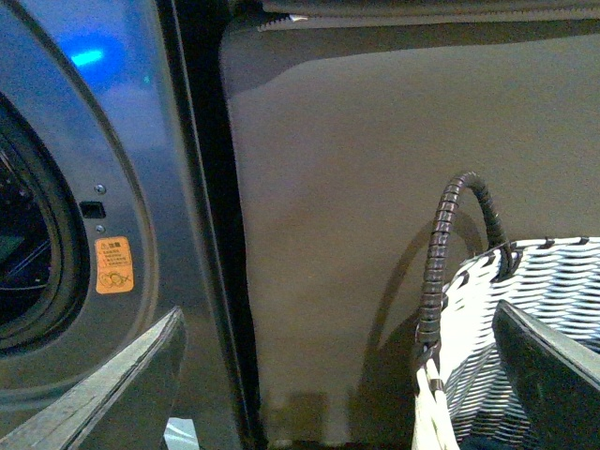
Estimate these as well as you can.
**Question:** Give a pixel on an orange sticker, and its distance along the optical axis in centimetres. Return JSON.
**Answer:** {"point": [115, 265], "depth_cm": 32.6}

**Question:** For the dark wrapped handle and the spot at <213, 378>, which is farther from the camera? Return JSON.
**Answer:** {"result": "spot at <213, 378>"}

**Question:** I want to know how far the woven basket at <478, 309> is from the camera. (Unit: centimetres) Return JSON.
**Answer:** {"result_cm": 29.2}

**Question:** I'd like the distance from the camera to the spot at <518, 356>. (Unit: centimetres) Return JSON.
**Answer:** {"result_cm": 8.7}

